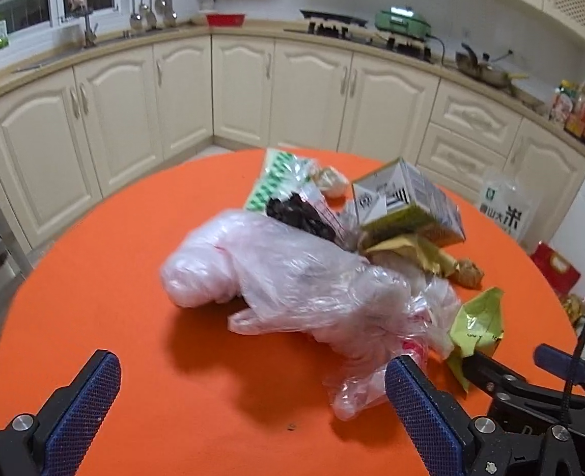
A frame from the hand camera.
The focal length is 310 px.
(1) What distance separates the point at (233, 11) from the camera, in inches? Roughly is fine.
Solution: The depth is 76 in.
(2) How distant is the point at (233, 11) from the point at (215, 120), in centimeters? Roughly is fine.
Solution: I'd say 93 cm.
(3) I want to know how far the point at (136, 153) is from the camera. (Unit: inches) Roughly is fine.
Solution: Roughly 58 in.
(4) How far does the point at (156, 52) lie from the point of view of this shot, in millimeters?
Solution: Estimated at 1294 mm.
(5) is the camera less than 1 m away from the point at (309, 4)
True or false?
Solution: false
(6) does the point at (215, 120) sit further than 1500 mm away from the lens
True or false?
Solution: true
